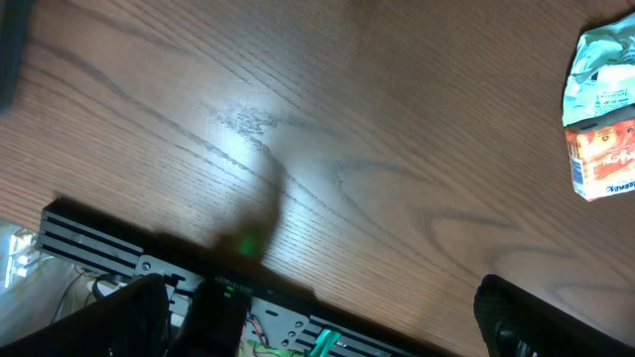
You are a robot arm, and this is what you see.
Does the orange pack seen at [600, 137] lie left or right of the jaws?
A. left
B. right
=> B.
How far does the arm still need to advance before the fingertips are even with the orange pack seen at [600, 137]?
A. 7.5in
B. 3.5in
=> A.
